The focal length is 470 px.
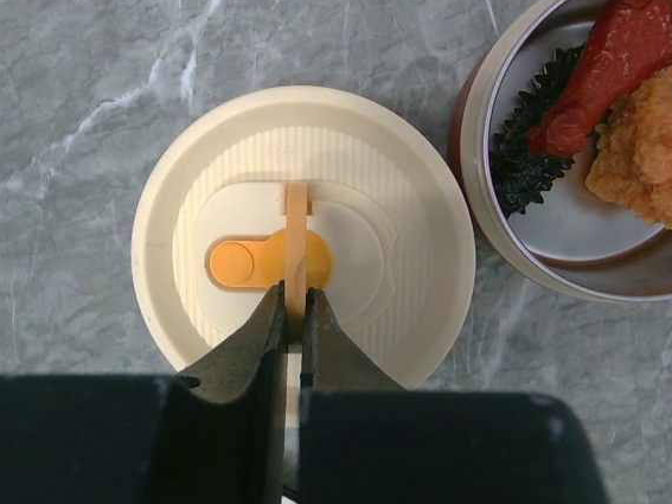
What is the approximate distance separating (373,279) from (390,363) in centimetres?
3.2

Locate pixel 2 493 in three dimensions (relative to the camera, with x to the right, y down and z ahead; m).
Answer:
(-0.021, 0.015, 0.029)

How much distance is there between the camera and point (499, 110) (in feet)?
0.641

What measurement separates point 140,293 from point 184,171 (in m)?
0.044

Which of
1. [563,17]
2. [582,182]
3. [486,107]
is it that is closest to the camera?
[486,107]

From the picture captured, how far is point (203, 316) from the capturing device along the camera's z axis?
0.164m

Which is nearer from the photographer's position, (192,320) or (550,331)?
(192,320)

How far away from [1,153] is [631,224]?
292 millimetres

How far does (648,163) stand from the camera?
0.161 meters

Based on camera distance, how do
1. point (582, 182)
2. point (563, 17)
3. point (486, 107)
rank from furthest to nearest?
point (582, 182), point (563, 17), point (486, 107)

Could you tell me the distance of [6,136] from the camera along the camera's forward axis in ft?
0.703

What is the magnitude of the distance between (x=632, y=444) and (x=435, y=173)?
18.4 centimetres

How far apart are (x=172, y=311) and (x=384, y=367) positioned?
7.7cm

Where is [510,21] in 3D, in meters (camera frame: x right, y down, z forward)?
(0.075, -0.099, 0.199)

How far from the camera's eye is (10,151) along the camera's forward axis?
0.215 metres

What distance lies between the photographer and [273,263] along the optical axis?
150 mm

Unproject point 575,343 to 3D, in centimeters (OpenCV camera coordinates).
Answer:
(11.3, 4.3, 22.3)

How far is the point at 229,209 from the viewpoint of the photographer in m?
0.152

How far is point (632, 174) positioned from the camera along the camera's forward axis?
0.175 meters

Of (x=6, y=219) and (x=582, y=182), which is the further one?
(x=6, y=219)

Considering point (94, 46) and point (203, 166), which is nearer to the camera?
point (203, 166)

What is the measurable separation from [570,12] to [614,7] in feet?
0.068

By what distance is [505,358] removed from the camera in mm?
226
